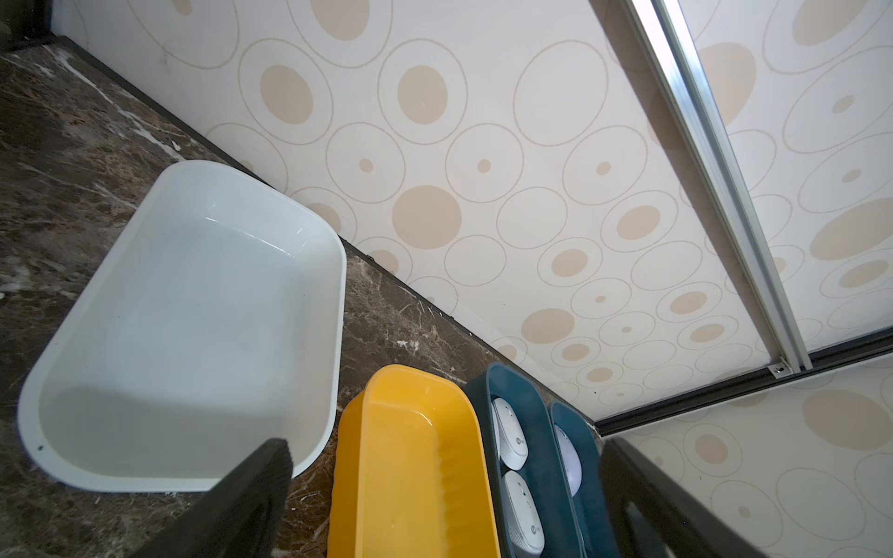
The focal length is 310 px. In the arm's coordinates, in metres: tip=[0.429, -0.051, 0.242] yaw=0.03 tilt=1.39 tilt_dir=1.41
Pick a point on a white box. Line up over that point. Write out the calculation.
White box: at (192, 309)
Going straight down, the gripper lands at: (188, 556)
Offset right in the picture ≈ -0.080 m
Offset up in the picture ≈ 0.149 m
Picture right, in the arm's axes = (cos(yaw), sin(yaw)) = (cos(0.03), sin(0.03)) = (1.000, 0.030)
Picture up, in the arm's axes = (-sin(yaw), cos(yaw)) = (-0.030, 1.000)
Move = offset right × picture right + offset up × picture up = -0.080 × (1.000, 0.030) + 0.149 × (-0.030, 1.000) = (-0.084, 0.147) m
Goal = tip + move = (0.429, -0.051) + (-0.084, 0.147) = (0.345, 0.096) m
Length of the move = √((-0.084)² + 0.147²) = 0.169 m
Already lined up (within 0.02 m)? 0.169 ≥ 0.02, so no
